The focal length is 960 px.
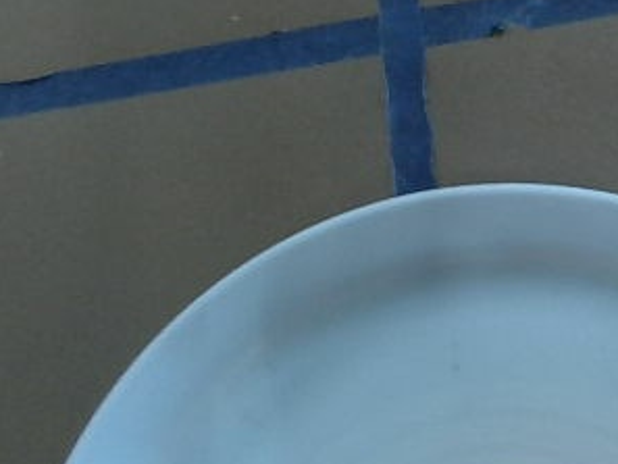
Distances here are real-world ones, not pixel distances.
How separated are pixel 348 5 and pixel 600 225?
0.08 m

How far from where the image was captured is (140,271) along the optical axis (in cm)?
22.9

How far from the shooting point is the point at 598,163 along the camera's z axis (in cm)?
19.8

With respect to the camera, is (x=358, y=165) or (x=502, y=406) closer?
(x=502, y=406)

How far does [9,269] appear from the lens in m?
0.24

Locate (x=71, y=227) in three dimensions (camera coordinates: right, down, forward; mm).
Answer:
(-56, -1, 238)

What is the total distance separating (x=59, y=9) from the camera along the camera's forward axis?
253 millimetres

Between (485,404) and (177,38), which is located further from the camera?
(177,38)

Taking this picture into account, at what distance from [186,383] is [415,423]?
48mm

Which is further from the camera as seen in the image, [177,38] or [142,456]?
[177,38]

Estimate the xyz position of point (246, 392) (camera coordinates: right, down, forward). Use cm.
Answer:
(-1.3, 3.3, 20.7)

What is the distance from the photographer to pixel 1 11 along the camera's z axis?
0.852ft

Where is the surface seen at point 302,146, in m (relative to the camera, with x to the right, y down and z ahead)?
(-0.001, -0.020, 0.222)

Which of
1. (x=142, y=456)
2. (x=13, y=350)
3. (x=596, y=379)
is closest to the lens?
(x=596, y=379)

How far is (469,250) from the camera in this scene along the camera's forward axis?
0.632 feet

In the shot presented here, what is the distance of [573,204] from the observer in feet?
0.59

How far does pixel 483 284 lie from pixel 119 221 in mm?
90

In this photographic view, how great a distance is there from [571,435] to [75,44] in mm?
154

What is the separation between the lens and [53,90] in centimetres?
24.8

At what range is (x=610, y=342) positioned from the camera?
0.612 feet

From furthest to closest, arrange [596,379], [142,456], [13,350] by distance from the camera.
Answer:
[13,350] > [142,456] > [596,379]

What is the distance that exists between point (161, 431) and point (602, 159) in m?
0.11

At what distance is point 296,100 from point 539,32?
2.30 inches
